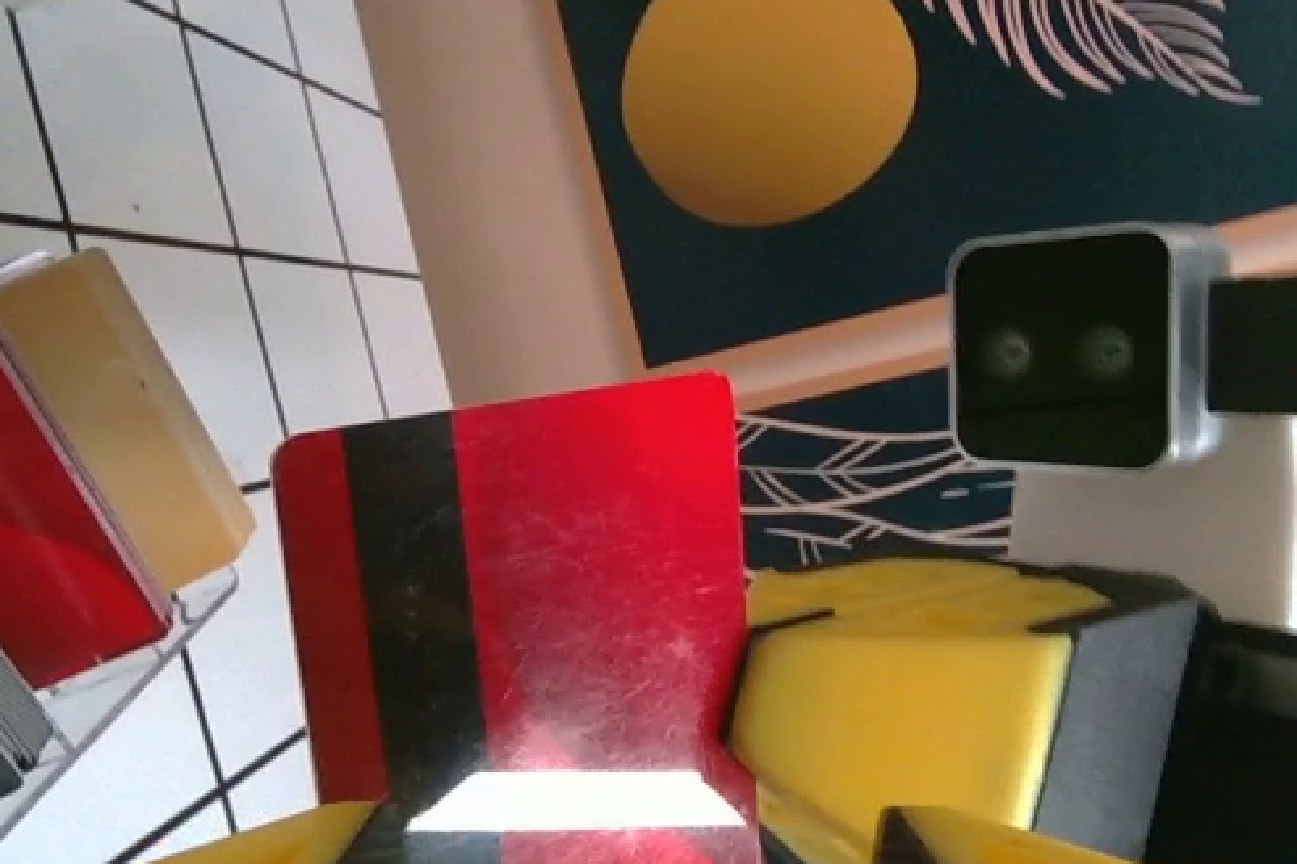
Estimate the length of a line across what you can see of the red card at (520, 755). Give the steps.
Actual size ≈ 4.6 cm
Edge pixels: (318, 781), (722, 730)
Size in pixels = √((722 - 318)² + (781 - 730)²) = 407 px
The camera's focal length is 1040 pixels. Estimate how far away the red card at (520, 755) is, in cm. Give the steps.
Depth = focal length × actual size / size in pixels = 1040 × 4.6 / 407 = 11.8 cm
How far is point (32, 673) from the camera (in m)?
0.242
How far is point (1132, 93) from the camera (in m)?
0.603
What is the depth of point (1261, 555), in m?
0.177
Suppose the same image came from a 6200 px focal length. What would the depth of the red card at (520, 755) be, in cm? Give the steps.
Depth = focal length × actual size / size in pixels = 6200 × 4.6 / 407 = 70.1 cm
